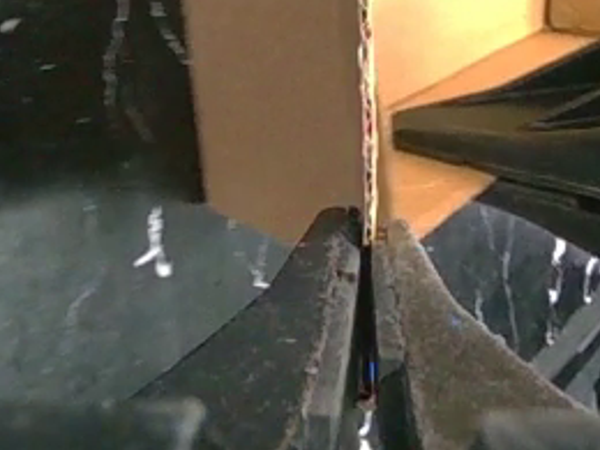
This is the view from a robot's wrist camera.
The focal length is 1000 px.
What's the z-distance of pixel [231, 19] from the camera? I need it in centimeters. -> Estimated at 19.8 centimeters.
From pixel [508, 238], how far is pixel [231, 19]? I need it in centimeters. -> Somewhere around 19.3 centimeters.
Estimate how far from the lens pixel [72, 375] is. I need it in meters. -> I'd say 0.208 meters.
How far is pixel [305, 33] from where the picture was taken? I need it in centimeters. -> Pixel [305, 33] sits about 18.1 centimeters away.
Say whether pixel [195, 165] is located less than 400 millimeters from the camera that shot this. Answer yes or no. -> yes
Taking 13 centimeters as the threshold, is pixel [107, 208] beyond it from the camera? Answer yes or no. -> yes
